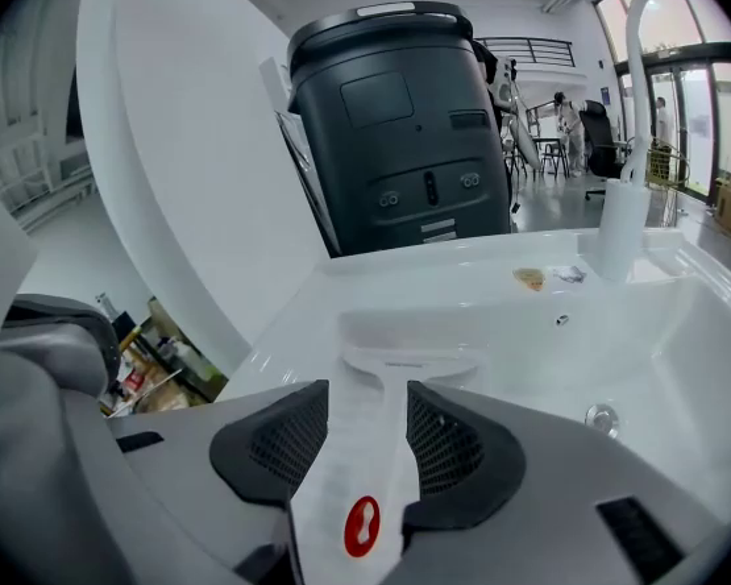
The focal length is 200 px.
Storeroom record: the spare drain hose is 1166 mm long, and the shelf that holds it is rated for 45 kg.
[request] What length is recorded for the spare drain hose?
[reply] 1166 mm
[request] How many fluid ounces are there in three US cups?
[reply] 24 fluid ounces
[request] ok so the spot at pixel <208, 220> and the spot at <399, 137>, which one is further away from the camera in this shot
Reply in plain English.
[reply] The spot at <399, 137> is deeper.
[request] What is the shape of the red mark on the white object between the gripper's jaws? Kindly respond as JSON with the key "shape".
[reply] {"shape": "oval"}
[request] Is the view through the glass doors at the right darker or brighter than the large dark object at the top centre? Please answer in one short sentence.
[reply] The view through the glass doors is brighter.
[request] Quick one: depth of the spot at pixel <460, 145>? (Unit: cm) Reply in plain English.
[reply] Around 40 centimetres.
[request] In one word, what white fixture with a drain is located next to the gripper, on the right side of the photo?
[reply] Sink
